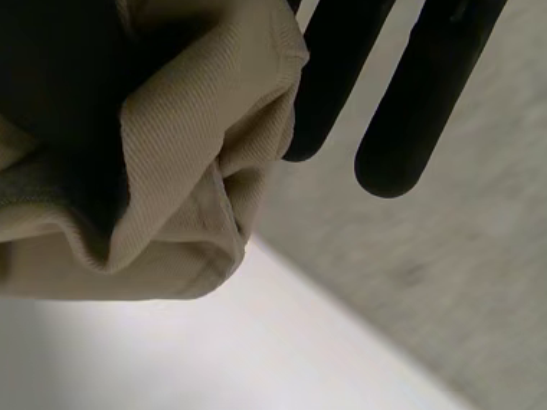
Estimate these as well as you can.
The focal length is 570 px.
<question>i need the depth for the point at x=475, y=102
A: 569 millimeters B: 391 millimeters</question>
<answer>A: 569 millimeters</answer>
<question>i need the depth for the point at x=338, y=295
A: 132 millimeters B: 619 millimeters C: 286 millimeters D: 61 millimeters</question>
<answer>B: 619 millimeters</answer>
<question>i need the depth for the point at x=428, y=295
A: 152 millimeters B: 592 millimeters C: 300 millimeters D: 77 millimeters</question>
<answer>B: 592 millimeters</answer>
